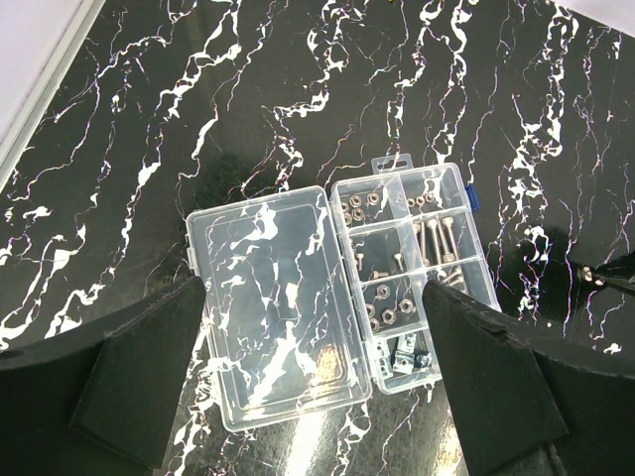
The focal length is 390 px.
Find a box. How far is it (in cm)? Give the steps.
Position in the image: (299, 347)
Edges: (210, 324), (481, 249)
Size in pixels = sqrt((481 - 210)^2 + (324 - 249)^2) = 281 px
Actual size ≈ 27.0 cm
Distance = focal length * actual size / size in pixels = 390 * 27.0 / 281 = 37.5 cm
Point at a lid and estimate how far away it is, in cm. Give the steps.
Position in the image: (265, 257)
Edges: (252, 199), (300, 414)
Size in pixels = sqrt((300 - 252)^2 + (414 - 199)^2) = 220 px
Actual size ≈ 21.0 cm
Distance = focal length * actual size / size in pixels = 390 * 21.0 / 220 = 37.2 cm
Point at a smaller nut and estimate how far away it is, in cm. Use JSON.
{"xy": [389, 316], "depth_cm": 38.5}
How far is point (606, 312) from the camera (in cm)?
43.0
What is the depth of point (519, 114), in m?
0.46
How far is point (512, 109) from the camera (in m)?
0.46
